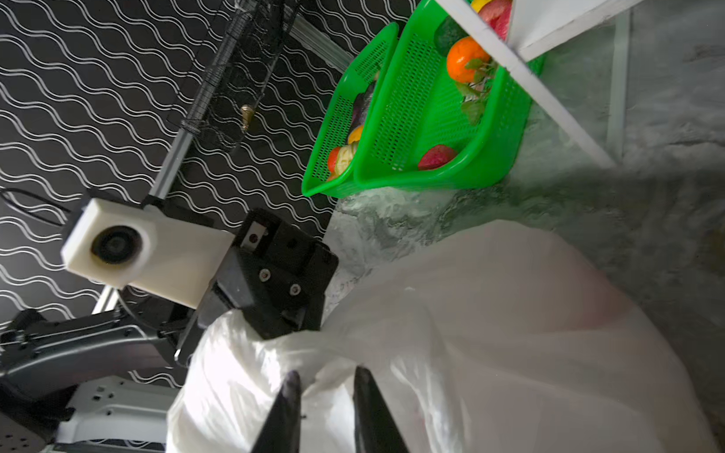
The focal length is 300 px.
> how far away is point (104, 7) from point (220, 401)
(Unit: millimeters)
~804mm
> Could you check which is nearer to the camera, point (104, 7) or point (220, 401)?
point (220, 401)
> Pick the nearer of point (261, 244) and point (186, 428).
point (186, 428)
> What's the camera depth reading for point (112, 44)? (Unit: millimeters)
~547mm
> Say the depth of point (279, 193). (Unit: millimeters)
~754mm
